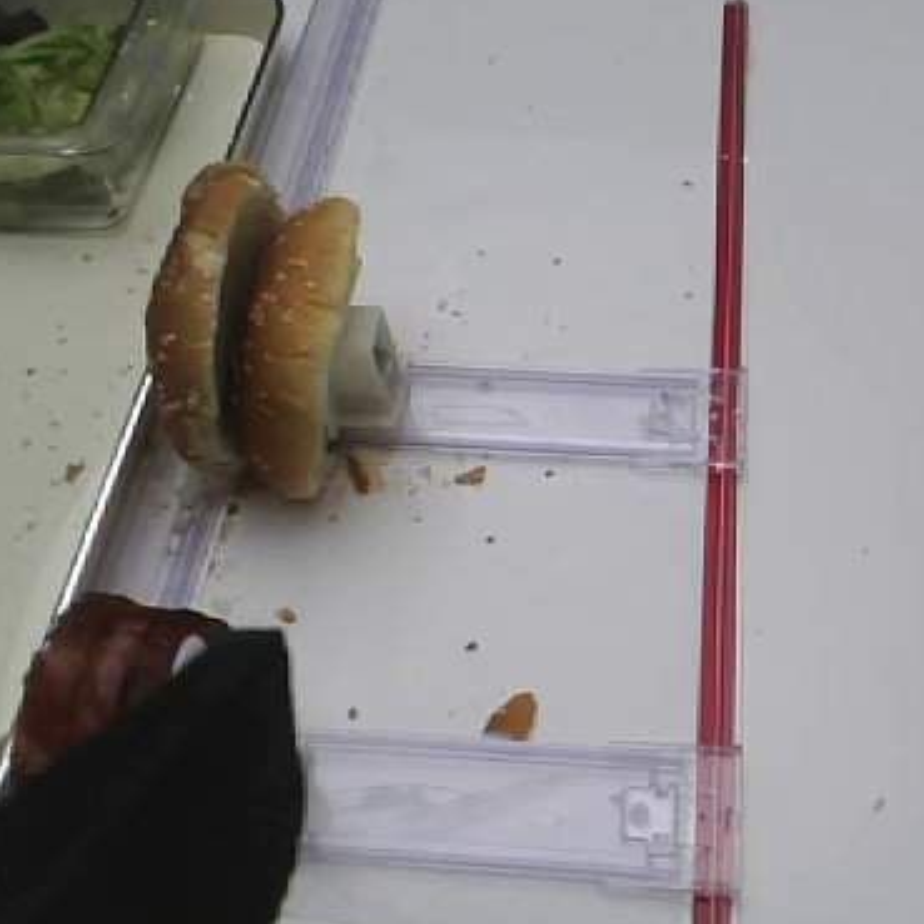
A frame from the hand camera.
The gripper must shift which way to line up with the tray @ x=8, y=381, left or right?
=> Left.
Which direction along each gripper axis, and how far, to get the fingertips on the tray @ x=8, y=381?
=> 21.1 cm left, 7.8 cm down, 29.3 cm forward.
